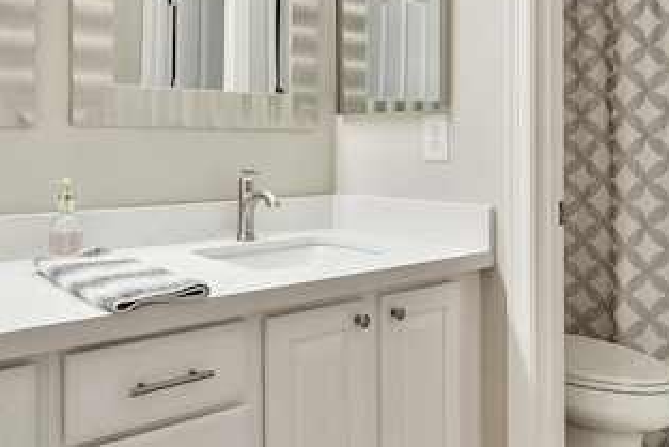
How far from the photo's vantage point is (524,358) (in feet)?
5.34

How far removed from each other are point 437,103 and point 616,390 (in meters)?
0.96

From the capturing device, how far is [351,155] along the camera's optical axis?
6.52ft

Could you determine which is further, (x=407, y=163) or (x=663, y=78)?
(x=663, y=78)

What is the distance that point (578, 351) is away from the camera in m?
2.17

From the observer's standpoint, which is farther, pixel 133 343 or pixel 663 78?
pixel 663 78

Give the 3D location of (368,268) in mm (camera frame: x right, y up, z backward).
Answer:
(65, -89, -1385)

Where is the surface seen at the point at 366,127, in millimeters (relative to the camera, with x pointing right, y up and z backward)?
(90, 292, -1930)

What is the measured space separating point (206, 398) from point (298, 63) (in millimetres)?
1085

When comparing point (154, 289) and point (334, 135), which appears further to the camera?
point (334, 135)

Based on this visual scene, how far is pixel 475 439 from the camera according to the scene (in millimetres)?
1708

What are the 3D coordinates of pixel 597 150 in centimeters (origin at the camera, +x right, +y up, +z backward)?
(94, 28, -248)

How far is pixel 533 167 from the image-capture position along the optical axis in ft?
5.09

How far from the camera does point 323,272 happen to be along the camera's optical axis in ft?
4.41

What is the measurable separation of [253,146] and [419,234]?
0.52 meters

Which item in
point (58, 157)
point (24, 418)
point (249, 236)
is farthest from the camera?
point (249, 236)

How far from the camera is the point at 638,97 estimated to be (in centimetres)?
236

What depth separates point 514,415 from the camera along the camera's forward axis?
1653 mm

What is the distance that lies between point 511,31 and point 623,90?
1042mm

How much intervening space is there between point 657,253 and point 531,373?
1.04 m

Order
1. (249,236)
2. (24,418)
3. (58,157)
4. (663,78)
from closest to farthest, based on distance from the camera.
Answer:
1. (24,418)
2. (58,157)
3. (249,236)
4. (663,78)

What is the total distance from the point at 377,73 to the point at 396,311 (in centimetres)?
74

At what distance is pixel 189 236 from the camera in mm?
1685
